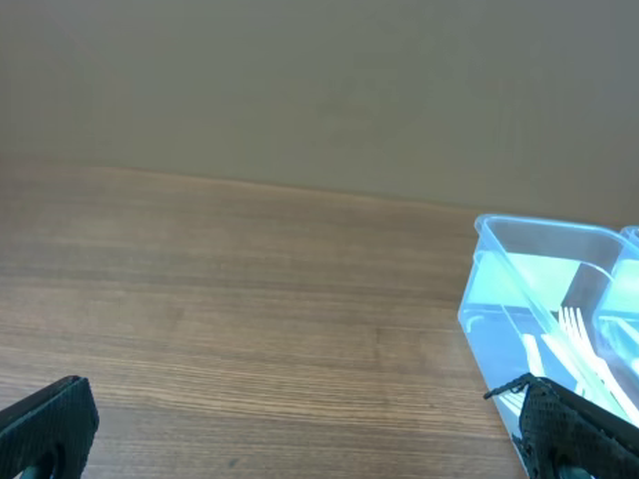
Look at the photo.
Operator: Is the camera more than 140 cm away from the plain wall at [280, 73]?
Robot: No.
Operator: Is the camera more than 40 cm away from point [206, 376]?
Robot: No.
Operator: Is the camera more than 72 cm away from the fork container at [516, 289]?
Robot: No.
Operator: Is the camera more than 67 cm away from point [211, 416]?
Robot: No.
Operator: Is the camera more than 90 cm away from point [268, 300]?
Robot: No.
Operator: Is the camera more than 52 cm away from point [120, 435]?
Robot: No.
